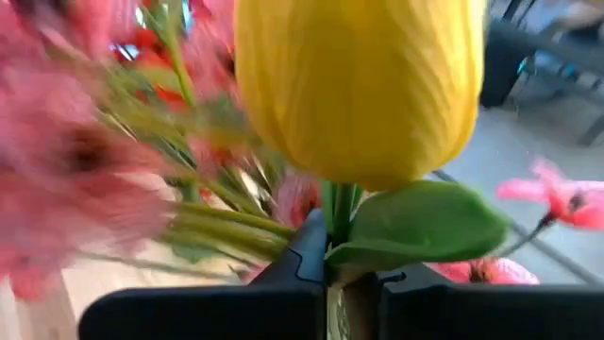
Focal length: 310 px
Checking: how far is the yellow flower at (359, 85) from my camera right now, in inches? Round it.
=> 3 in
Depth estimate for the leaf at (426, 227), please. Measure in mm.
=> 72 mm
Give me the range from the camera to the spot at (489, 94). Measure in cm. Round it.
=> 253 cm
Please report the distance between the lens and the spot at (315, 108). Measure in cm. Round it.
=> 8 cm
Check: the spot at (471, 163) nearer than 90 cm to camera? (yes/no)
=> no
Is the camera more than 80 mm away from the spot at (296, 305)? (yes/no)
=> no
